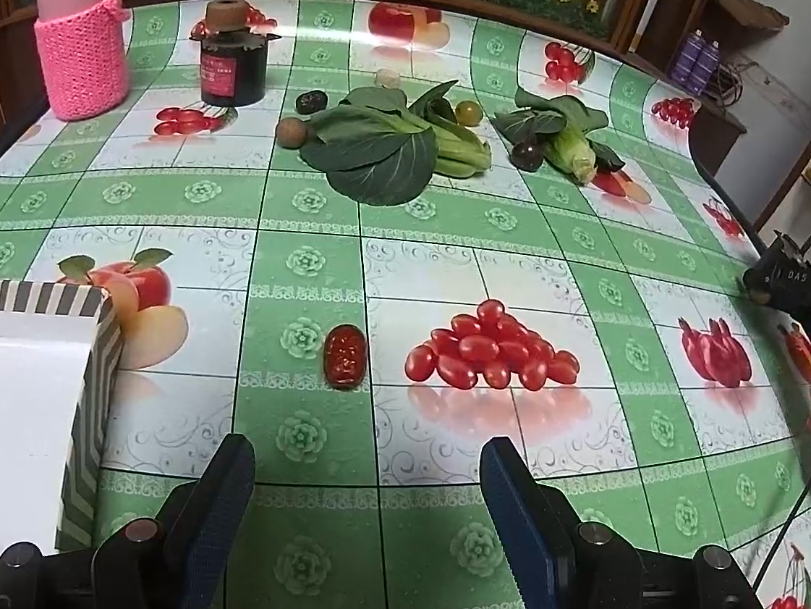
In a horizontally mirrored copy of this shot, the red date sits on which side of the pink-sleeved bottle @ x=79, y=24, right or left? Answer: left
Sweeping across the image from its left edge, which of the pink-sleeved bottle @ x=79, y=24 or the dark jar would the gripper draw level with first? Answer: the pink-sleeved bottle
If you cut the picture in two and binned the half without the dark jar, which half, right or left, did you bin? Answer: right
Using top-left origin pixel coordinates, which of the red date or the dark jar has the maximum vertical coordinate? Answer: the red date
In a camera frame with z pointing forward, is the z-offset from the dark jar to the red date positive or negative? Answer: negative
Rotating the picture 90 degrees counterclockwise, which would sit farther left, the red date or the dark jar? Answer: the dark jar
